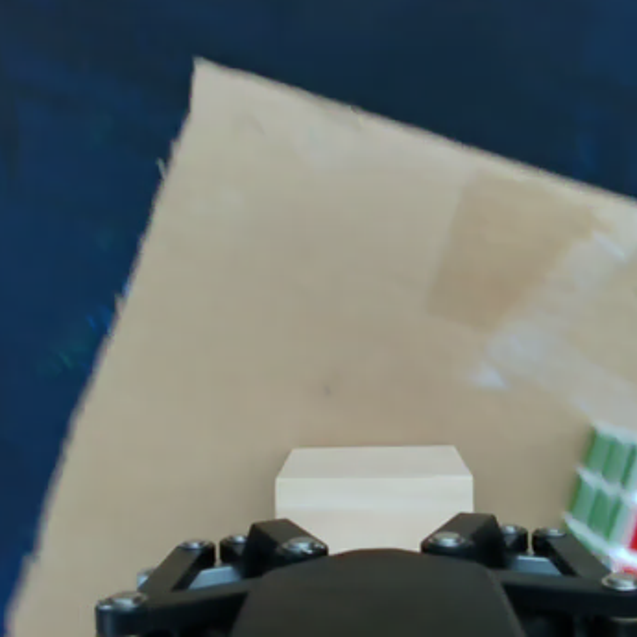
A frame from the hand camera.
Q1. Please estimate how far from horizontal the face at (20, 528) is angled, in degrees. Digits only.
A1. 0

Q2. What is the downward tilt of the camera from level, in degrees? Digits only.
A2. 89

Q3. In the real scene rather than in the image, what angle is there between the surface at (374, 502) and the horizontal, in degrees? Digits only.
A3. 19

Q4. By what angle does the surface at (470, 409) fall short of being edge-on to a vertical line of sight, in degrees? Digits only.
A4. 89

